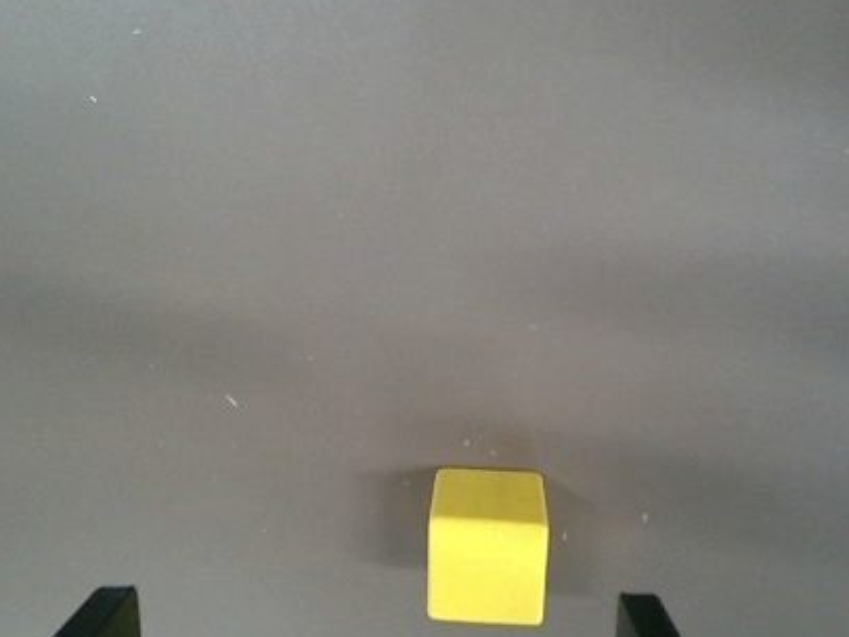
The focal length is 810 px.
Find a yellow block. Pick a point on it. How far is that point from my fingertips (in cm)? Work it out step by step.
Where the fingertips would meet: pixel (385, 612), depth ≈ 16.4 cm
Yellow block: pixel (487, 512), depth ≈ 34.1 cm
Ahead = object depth − fingertip depth = 34.1 − 16.4 = 17.7 cm
Right of the fingertips ≈ 3.1 cm
Down from the fingertips ≈ 2.2 cm
Total distance = √(ahead² + right² + down²) = √(17.7² + 3.1² + 2.2²) = 18.1 cm
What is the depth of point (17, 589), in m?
0.41
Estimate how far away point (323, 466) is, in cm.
38.5
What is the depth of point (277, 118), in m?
0.34
